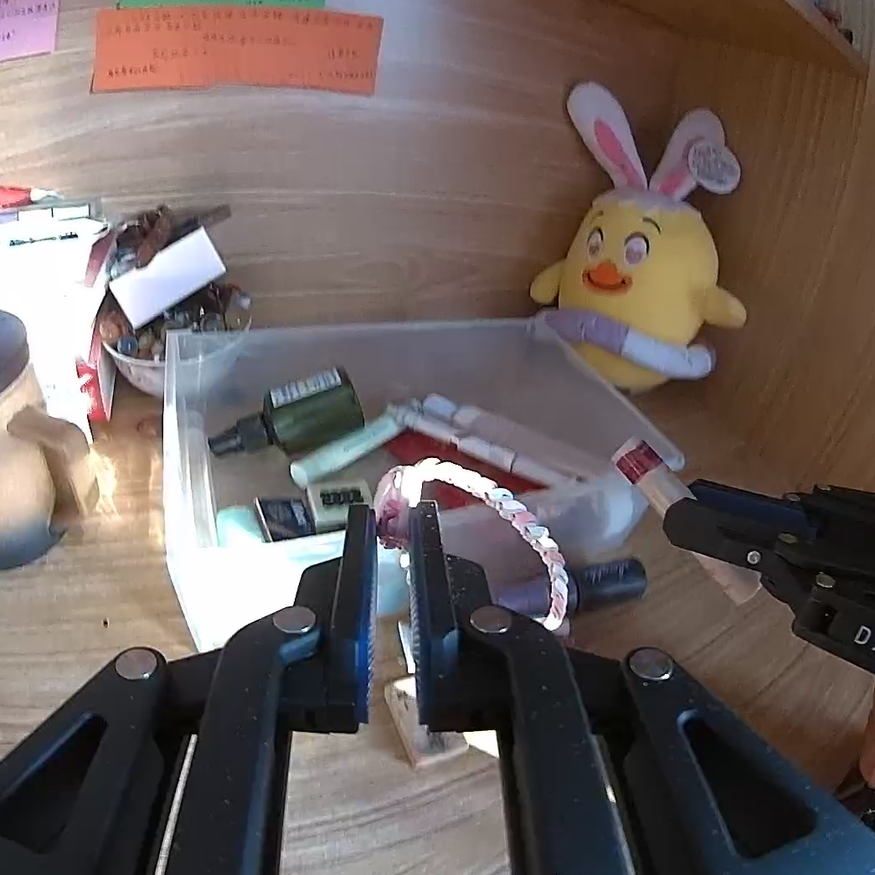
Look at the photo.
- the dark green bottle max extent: 0.095 m
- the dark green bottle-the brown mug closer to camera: the brown mug
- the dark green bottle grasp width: 0.040 m
